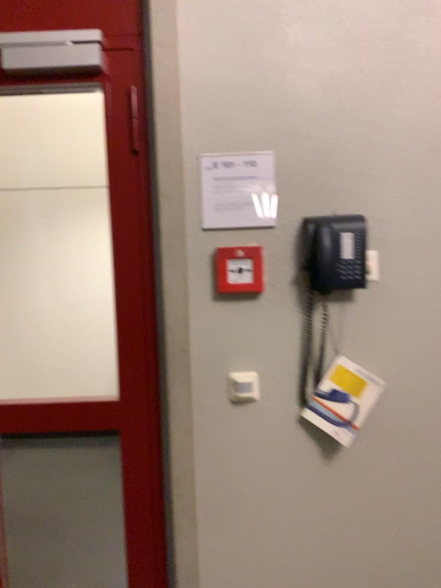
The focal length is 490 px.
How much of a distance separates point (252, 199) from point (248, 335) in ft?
1.30

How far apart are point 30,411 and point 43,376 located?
114 inches

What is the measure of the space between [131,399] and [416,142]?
1.14m

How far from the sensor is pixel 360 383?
1.43m

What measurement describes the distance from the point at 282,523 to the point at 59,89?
4.85 ft

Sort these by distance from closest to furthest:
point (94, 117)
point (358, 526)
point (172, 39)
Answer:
point (172, 39), point (358, 526), point (94, 117)

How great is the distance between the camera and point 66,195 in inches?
164

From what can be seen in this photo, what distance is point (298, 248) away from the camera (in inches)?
55.9

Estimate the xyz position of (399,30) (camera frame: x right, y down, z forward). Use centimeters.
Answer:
(51, -73, 140)

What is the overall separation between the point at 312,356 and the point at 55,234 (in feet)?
10.7

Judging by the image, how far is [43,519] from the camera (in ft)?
9.42

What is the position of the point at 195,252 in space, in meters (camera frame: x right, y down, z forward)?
(-0.07, -0.10, 1.44)

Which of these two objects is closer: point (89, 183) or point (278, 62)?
point (278, 62)

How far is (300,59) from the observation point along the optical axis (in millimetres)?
1410

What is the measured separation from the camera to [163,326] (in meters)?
1.45

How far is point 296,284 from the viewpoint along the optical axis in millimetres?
1457

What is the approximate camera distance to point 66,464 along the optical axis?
3.64 m

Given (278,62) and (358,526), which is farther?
(358,526)

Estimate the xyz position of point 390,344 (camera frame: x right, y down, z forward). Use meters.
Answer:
(0.51, 0.17, 1.47)

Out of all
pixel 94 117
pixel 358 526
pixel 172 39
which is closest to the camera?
pixel 172 39

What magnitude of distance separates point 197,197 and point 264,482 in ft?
2.87

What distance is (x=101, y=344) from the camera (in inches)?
169
